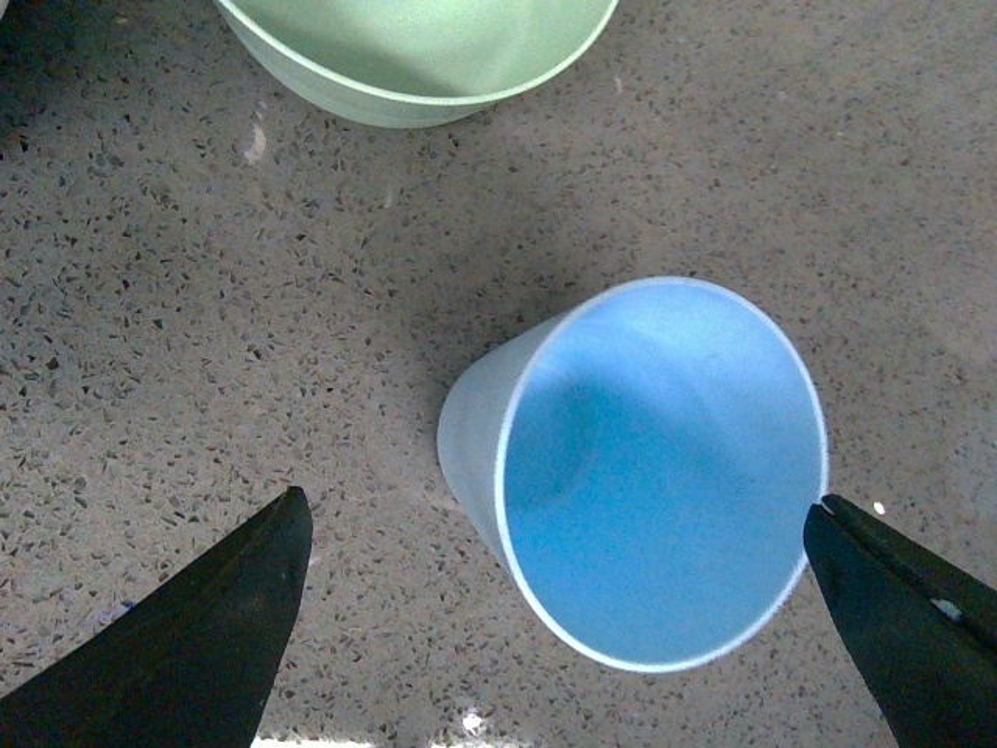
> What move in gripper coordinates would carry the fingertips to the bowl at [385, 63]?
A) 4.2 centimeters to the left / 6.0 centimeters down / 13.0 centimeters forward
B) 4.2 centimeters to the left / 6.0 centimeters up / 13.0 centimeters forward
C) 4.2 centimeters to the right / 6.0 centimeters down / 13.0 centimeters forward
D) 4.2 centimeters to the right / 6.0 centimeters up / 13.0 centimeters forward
B)
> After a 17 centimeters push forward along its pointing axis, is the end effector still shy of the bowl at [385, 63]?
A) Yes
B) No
B)
